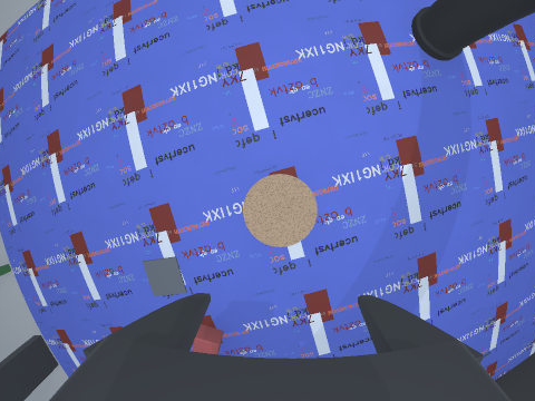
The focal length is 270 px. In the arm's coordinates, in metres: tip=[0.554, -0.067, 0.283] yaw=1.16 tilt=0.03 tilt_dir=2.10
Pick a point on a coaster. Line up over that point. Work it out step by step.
Coaster: pixel (280, 209)
Going straight down, the gripper lands at: (281, 213)
Error right in the picture ≈ -0.002 m
Error up in the picture ≈ 0.005 m
Picture right, in the arm's axes = (cos(yaw), sin(yaw)) = (cos(1.16), sin(1.16)) = (0.399, 0.917)
Picture up, in the arm's axes = (-sin(yaw), cos(yaw)) = (-0.917, 0.399)
Move = error right * picture right + error up * picture up = -0.002 * (0.399, 0.917) + 0.005 * (-0.917, 0.399) = (-0.005, 0.000) m
New position = tip + move = (0.554, -0.067) + (-0.005, 0.000) = (0.549, -0.067) m
Length of the move = sqrt((-0.005)^2 + 0.000^2) = 0.005 m
Lined up before moving (within 0.02 m)? 0.005 < 0.02, so yes
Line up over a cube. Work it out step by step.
Cube: pixel (207, 340)
Going straight down, the gripper lands at: (281, 213)
Error right in the picture ≈ -0.104 m
Error up in the picture ≈ -0.184 m
Picture right, in the arm's axes = (cos(yaw), sin(yaw)) = (cos(1.16), sin(1.16)) = (0.399, 0.917)
Picture up, in the arm's axes = (-sin(yaw), cos(yaw)) = (-0.917, 0.399)
Move = error right * picture right + error up * picture up = -0.104 * (0.399, 0.917) + (-0.184) * (-0.917, 0.399) = (0.127, -0.169) m
New position = tip + move = (0.554, -0.067) + (0.127, -0.169) = (0.681, -0.236) m
Length of the move = sqrt(0.127^2 + (-0.169)^2) = 0.211 m
Lined up before moving (within 0.02 m)? 0.211 >= 0.02, so no
